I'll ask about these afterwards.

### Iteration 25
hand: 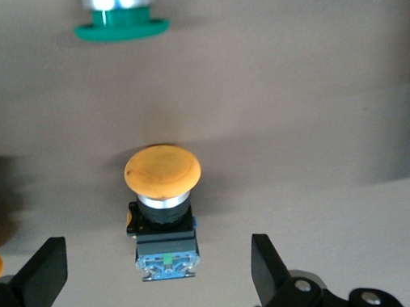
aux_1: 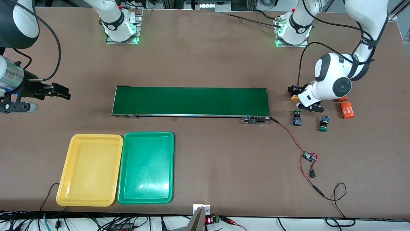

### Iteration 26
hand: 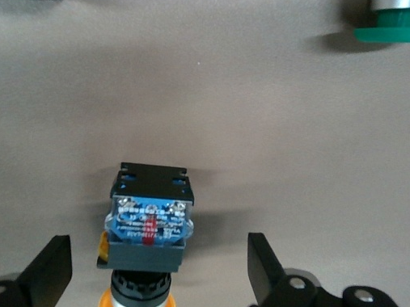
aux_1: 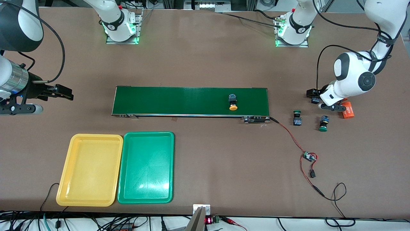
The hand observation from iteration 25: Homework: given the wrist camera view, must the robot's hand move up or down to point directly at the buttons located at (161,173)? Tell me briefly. Looks like up.
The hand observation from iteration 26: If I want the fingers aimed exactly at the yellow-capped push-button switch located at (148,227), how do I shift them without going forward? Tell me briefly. Move 0.3 cm left and 2.2 cm up.
